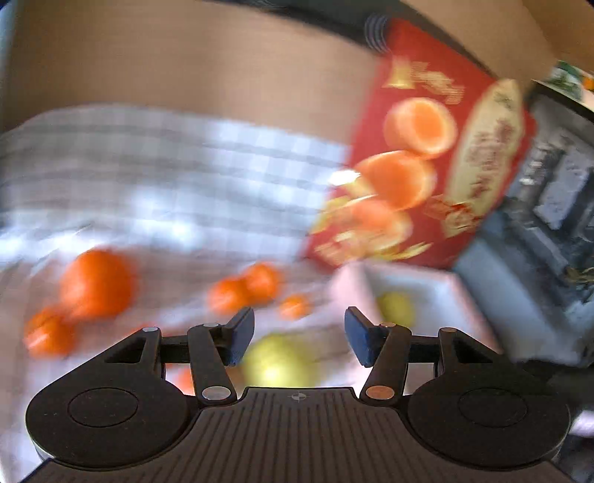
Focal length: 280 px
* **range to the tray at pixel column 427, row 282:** 37.9 centimetres
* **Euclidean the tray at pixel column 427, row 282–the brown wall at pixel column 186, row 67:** 42.7 centimetres
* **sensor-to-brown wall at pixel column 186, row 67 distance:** 24.6 centimetres
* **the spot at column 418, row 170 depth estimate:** 29.7 centimetres
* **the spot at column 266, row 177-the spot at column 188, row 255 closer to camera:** the spot at column 188, row 255
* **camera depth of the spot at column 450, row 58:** 23.4 centimetres
